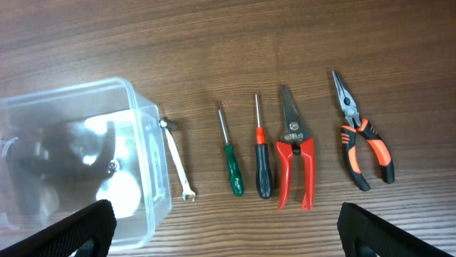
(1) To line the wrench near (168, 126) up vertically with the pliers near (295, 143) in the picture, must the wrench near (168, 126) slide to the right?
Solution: yes
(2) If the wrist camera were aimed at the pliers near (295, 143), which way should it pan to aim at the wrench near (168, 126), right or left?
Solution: left
